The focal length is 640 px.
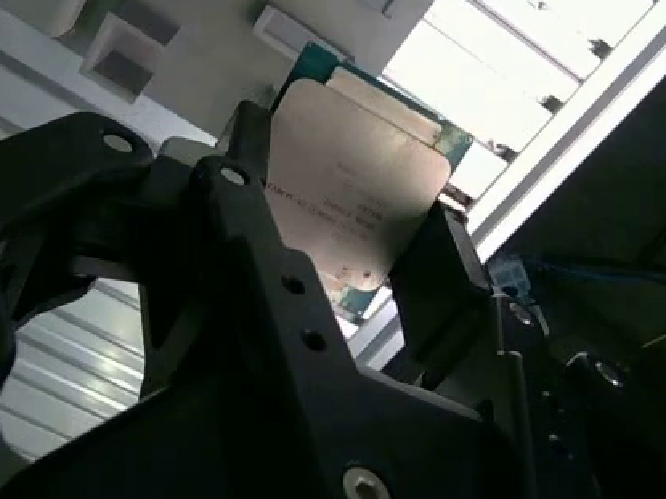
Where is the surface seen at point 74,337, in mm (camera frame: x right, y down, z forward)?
(-194, 66, 471)

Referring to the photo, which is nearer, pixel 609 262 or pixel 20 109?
pixel 20 109

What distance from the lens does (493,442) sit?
3.55 inches

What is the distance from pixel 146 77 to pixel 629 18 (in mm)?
273

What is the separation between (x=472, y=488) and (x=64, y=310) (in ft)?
1.419

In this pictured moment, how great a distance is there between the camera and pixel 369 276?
0.502ft

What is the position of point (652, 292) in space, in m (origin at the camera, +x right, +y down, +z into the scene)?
(0.697, 0.093, 1.422)

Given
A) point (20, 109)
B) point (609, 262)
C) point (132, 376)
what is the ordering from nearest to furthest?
point (20, 109), point (132, 376), point (609, 262)

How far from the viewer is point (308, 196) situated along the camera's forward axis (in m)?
0.144

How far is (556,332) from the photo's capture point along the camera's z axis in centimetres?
148.2

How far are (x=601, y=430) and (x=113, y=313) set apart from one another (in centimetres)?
40.7

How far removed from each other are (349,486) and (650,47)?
373mm

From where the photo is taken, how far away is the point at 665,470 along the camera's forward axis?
0.318 feet

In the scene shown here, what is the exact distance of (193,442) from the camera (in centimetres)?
6.9

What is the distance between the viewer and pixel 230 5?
1.109 ft

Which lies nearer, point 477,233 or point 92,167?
point 92,167

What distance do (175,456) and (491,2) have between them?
33.9 cm

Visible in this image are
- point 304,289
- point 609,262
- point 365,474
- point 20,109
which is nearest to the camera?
point 365,474

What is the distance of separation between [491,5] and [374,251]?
0.252 m

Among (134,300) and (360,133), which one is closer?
(360,133)

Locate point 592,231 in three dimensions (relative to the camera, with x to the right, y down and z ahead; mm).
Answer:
(543, -38, 1352)

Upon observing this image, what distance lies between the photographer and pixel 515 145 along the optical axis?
0.393 m

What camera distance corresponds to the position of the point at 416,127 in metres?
0.142
